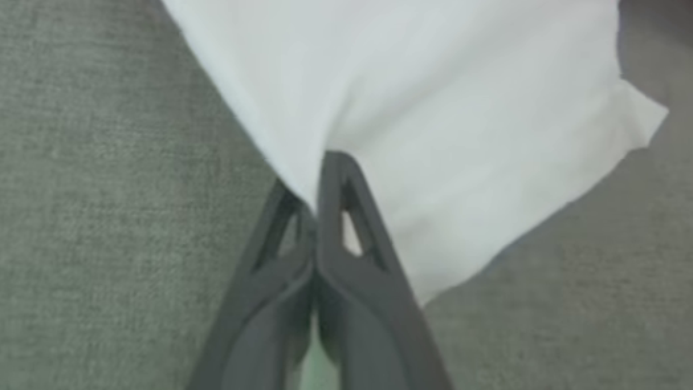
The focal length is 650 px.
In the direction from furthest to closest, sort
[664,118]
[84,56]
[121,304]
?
[664,118]
[84,56]
[121,304]

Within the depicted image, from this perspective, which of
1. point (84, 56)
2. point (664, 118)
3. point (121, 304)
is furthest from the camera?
point (664, 118)

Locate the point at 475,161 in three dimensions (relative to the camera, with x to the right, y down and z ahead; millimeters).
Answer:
(30, -8, 153)

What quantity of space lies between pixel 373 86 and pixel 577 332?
7.5 centimetres

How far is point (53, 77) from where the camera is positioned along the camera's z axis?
145mm

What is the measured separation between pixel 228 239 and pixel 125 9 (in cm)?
6.7

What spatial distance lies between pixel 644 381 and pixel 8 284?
5.58 inches

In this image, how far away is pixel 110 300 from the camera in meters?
0.128

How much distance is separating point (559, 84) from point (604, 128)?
1.7 cm

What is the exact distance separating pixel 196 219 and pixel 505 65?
0.284 ft

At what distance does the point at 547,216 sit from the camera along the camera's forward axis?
0.166m

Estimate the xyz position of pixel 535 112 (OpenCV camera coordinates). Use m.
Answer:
(0.048, -0.021, 0.165)

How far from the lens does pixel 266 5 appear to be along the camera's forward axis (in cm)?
14.8

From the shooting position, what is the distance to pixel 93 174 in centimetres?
13.8

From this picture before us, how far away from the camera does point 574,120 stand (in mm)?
170

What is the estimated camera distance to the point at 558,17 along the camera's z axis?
17.9 cm

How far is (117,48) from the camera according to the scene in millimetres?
153

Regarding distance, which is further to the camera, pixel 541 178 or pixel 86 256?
pixel 541 178

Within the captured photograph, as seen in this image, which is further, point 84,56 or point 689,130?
point 689,130

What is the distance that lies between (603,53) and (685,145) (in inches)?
1.49

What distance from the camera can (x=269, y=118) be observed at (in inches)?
5.03

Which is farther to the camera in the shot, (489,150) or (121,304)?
(489,150)

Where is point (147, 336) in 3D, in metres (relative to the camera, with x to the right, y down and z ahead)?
(-0.039, 0.028, 0.127)
